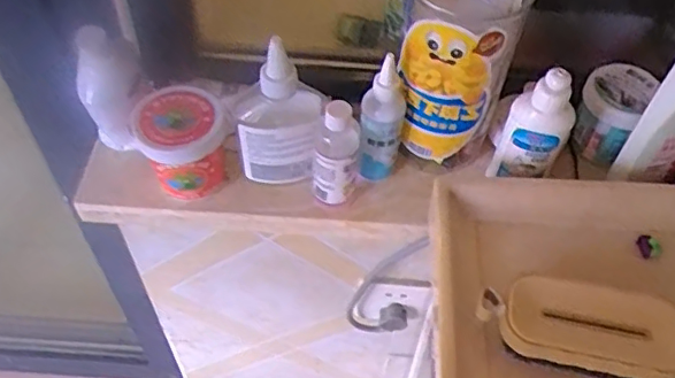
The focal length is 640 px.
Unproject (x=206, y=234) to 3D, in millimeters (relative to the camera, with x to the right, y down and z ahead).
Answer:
(-134, 47, 653)

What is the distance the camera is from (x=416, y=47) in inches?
20.99

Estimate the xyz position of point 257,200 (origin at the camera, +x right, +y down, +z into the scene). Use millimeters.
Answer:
(-79, 11, 630)

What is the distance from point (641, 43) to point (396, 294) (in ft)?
1.220

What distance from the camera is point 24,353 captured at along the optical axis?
4.265 feet

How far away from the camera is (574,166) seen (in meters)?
0.652

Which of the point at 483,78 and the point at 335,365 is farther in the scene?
the point at 335,365

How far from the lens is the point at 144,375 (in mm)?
1335

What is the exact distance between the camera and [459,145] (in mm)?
604

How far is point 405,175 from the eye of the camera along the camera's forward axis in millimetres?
645

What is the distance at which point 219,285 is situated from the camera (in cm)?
74.5

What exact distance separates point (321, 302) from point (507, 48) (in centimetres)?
37.5

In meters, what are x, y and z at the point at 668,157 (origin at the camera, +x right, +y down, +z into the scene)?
(0.290, -0.027, 0.562)

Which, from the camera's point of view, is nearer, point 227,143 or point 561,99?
point 561,99

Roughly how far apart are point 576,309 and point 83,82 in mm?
501

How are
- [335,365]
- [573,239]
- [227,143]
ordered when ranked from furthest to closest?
[335,365], [227,143], [573,239]

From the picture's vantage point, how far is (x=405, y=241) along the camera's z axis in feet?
2.051

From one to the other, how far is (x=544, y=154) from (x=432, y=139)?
99 millimetres

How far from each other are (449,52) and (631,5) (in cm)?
26.8

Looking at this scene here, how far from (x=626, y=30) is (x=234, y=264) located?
0.477 m

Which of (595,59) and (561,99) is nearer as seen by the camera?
(561,99)

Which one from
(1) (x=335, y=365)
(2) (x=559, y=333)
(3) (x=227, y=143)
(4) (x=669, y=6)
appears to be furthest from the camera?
(1) (x=335, y=365)

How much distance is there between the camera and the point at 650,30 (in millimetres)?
666
